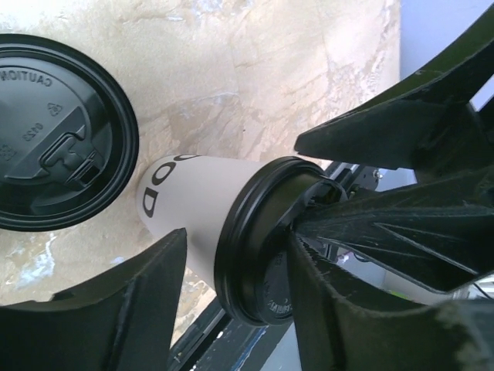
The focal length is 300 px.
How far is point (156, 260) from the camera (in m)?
0.102
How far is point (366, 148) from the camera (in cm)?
17.5
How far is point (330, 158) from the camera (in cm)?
18.5
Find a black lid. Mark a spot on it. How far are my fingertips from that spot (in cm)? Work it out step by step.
Where the fingertips would meet: pixel (235, 237), depth ≈ 14.8 cm
Black lid: pixel (69, 133), depth ≈ 16.2 cm
Ahead = object depth − fingertip depth = 16.2 − 14.8 = 1.4 cm
Right of the fingertips ≈ -9.1 cm
Down from the fingertips ≈ -5.4 cm
Distance = √(ahead² + right² + down²) = √(1.4² + (-9.1)² + (-5.4)²) = 10.7 cm
